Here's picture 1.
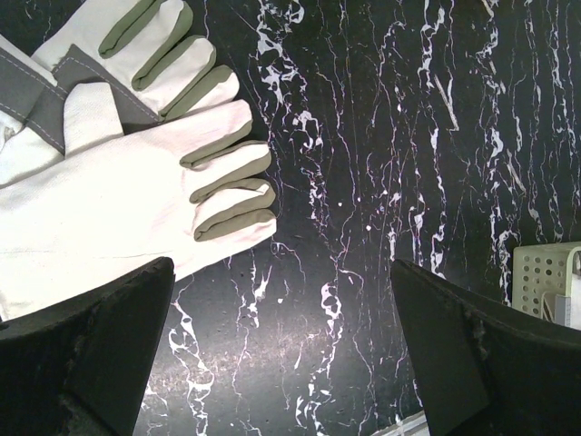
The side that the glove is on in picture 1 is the left.
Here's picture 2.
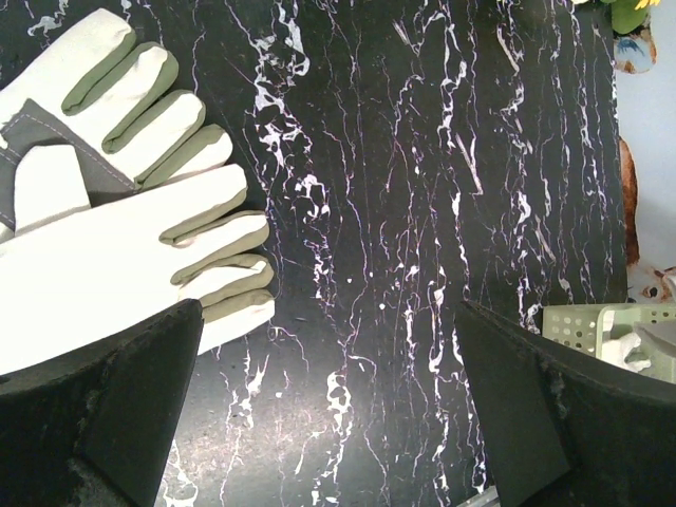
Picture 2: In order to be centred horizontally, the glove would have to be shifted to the right.
